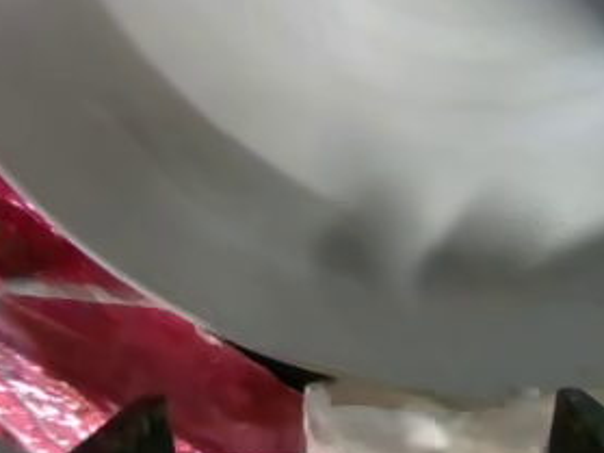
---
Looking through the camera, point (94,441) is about 3.2 inches away.
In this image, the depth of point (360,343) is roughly 4.4 inches.
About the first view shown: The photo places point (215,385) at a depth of 4.8 inches.
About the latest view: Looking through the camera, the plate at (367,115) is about 4.7 inches away.
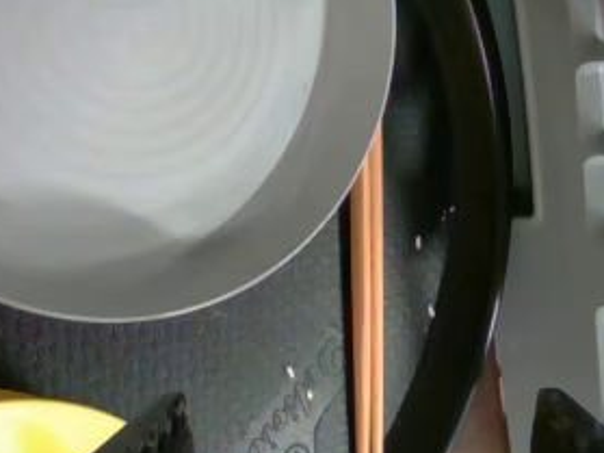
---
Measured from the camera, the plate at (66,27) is 8.4 inches away.
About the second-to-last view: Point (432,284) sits 4.9 inches from the camera.
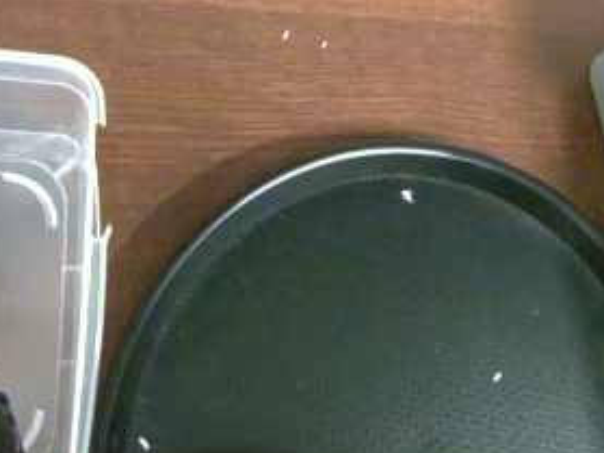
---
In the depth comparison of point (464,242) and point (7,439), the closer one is point (7,439).
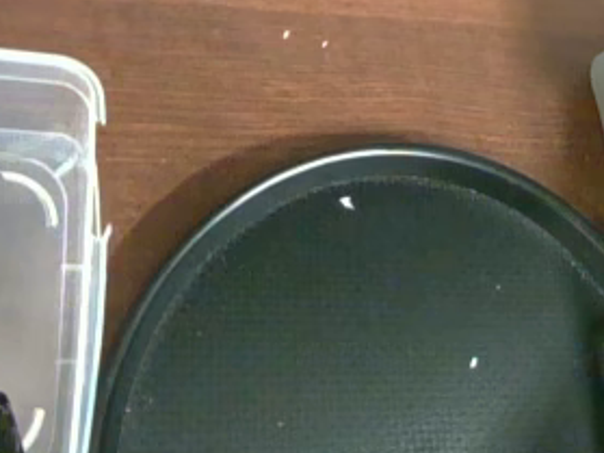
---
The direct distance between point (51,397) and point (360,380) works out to 6.3 inches.
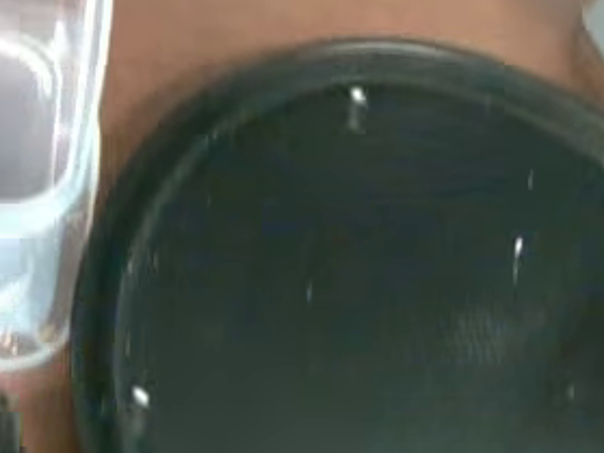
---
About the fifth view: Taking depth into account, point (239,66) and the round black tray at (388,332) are 6.9 inches apart.
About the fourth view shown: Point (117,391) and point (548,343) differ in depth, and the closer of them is point (117,391).
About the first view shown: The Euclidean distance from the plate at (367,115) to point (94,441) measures 2.6 inches.
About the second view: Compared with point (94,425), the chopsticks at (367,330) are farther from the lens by 4.1 inches.
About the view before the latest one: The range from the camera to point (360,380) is 15.9 inches.
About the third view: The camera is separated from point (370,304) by 16.4 inches.
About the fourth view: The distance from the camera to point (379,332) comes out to 16.3 inches.
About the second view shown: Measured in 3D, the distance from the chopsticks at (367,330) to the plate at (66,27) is 6.5 inches.
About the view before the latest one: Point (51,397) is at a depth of 14.3 inches.
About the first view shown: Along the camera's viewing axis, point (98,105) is 4.8 inches out.
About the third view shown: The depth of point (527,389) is 16.8 inches.
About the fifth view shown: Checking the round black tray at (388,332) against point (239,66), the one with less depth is the round black tray at (388,332).
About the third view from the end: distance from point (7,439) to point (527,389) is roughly 14.9 inches
